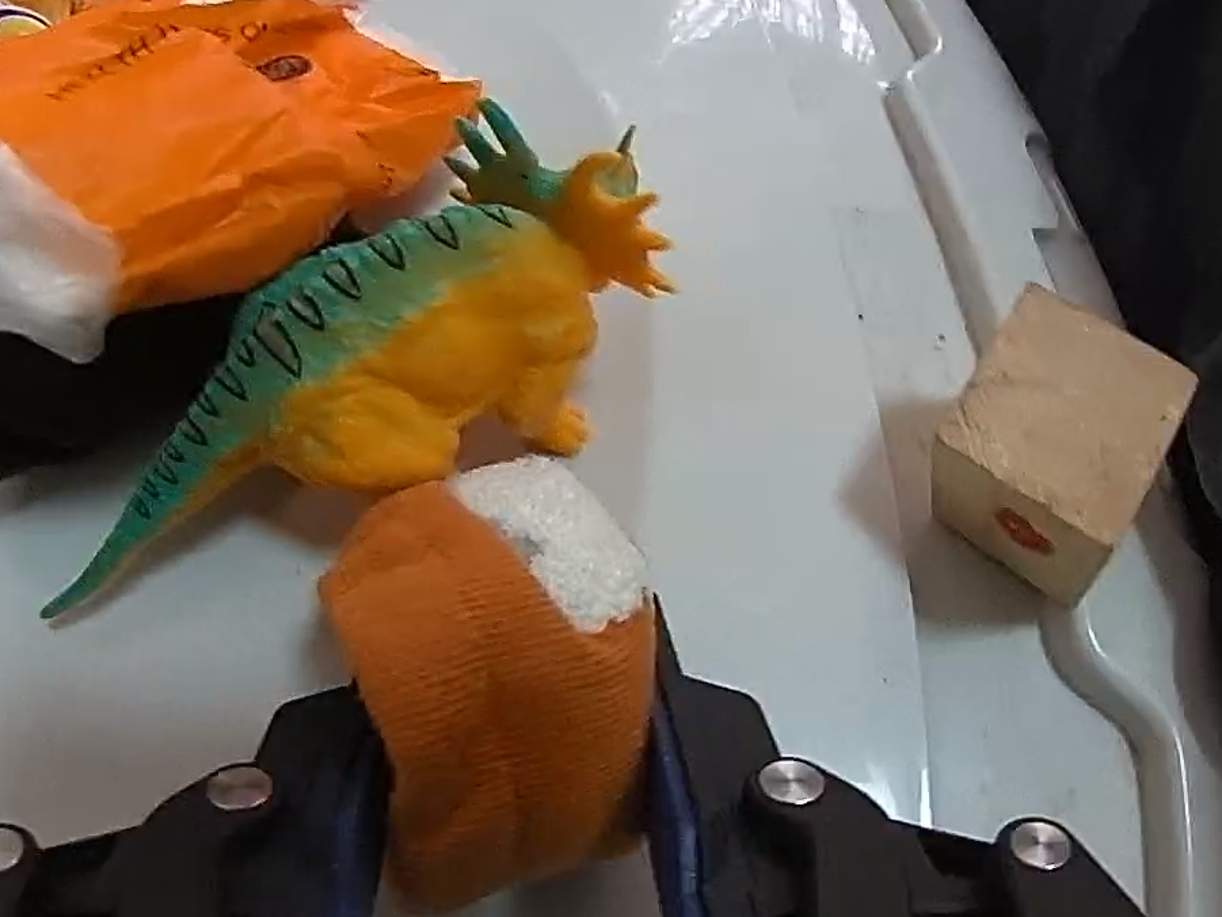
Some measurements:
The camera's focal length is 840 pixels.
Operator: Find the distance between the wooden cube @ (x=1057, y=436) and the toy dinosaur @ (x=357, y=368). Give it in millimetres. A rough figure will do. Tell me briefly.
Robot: roughly 104 millimetres
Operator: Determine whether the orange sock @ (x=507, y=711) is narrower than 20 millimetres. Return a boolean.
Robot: false
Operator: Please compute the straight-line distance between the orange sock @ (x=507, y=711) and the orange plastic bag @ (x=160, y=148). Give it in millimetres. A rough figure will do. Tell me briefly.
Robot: About 81 millimetres.
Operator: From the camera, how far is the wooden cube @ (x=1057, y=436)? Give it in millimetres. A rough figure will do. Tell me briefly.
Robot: Estimated at 109 millimetres.
